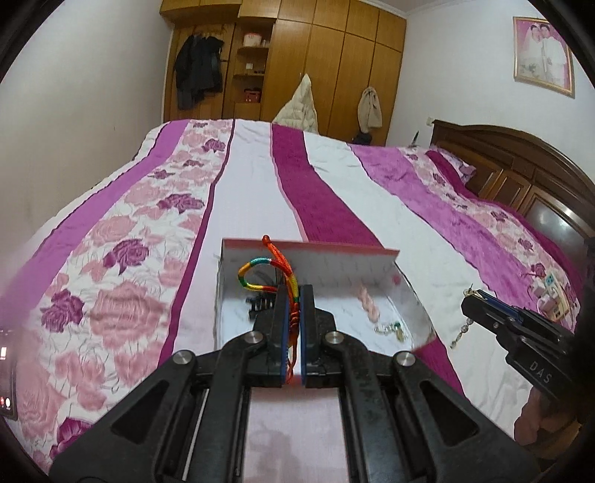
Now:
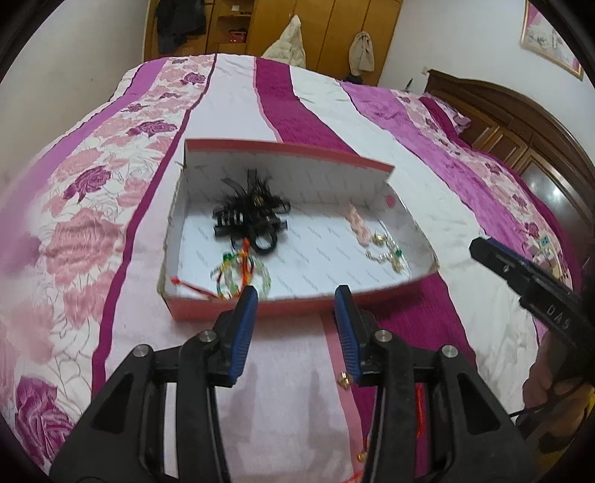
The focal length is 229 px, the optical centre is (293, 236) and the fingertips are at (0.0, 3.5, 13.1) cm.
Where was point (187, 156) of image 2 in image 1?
[224, 252]
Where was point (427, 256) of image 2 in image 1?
[426, 327]
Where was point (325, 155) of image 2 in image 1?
[340, 248]
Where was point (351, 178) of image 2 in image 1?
[362, 262]
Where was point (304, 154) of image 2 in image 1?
[323, 249]
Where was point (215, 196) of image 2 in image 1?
[247, 283]
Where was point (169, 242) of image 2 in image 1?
[216, 328]
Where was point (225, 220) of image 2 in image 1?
[258, 306]
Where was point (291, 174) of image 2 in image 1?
[311, 262]
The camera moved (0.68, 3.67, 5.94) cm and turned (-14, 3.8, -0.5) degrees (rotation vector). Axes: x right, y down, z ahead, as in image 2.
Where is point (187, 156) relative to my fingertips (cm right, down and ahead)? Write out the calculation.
Match in image 1: (224, 252)
Lens distortion: too large to triangulate
Estimated depth ≈ 22.1 cm
Right of the camera ≈ -11.6 cm
Down from the camera ≈ -8.7 cm
From the fingertips = (right, down, depth) - fingertips = (-11.6, -8.7, 22.1) - (0.0, 3.5, 13.1) = (-11.6, -12.2, 9.0) cm
Between the fingers? no
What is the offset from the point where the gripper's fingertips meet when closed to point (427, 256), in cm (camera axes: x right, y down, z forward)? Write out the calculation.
Match in image 1: (426, 327)
Lens distortion: too large to triangulate
Estimated depth ≈ 24.1 cm
Right of the camera ≈ 16.1 cm
Down from the camera ≈ 2.4 cm
From the fingertips = (right, down, depth) - fingertips = (16.1, 2.4, 24.1) - (0.0, 3.5, 13.1) = (16.1, -1.1, 11.0) cm
Between the fingers? no
